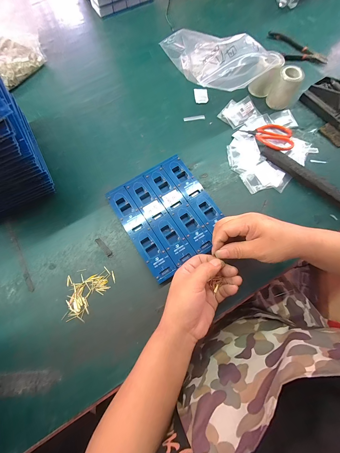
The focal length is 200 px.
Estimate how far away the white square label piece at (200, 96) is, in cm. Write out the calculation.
Edge pixels: (201, 88), (201, 104)
Real size ~ 3.7 cm
Size in the image = 104 - 88 = 16 px
Depth = focal length * real size / size in the image = 200 * 3.7 / 16 = 46.2 cm
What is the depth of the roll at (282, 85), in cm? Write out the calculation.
Edge pixels: (297, 66), (274, 110)
Real size ~ 10.5 cm
Size in the image = sqrt((297 - 274)**2 + (110 - 66)**2) = 50 px
Depth = focal length * real size / size in the image = 200 * 10.5 / 50 = 42.0 cm
